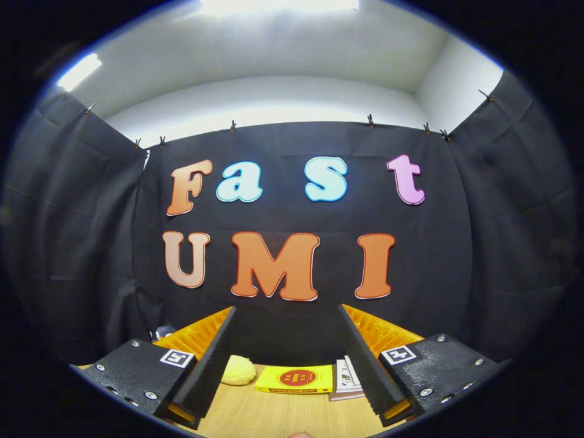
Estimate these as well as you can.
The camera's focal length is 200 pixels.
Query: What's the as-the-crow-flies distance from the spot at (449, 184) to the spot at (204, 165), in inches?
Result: 54.1 inches
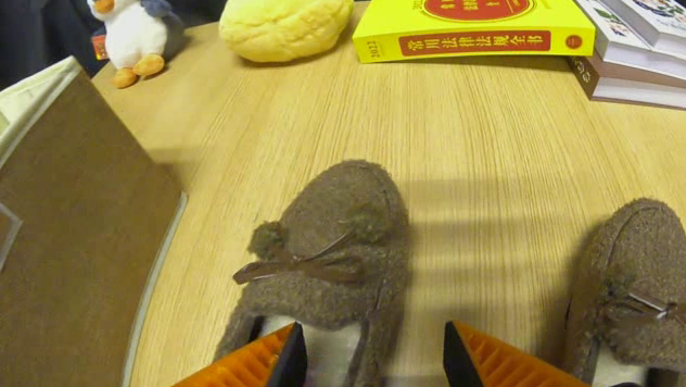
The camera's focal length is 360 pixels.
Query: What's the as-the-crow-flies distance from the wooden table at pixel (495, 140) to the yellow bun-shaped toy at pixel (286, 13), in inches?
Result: 10.6 inches
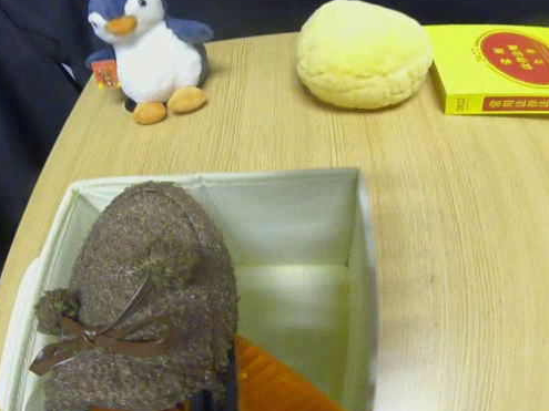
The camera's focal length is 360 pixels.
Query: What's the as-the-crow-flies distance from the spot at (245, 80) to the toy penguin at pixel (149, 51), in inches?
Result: 6.0 inches
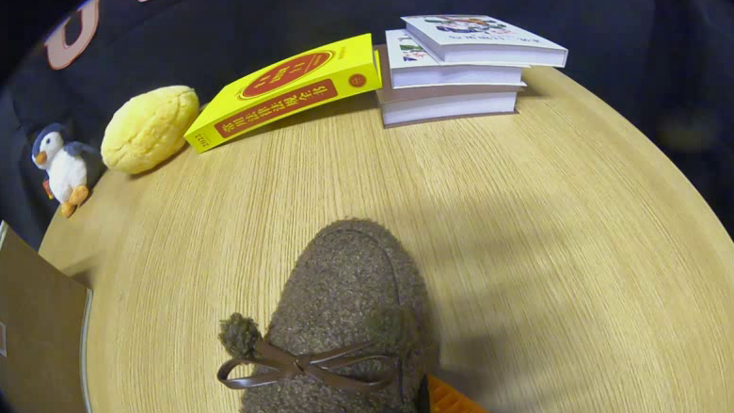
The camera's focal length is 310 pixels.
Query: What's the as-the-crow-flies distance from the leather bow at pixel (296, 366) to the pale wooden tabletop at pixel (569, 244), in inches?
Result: 7.6 inches
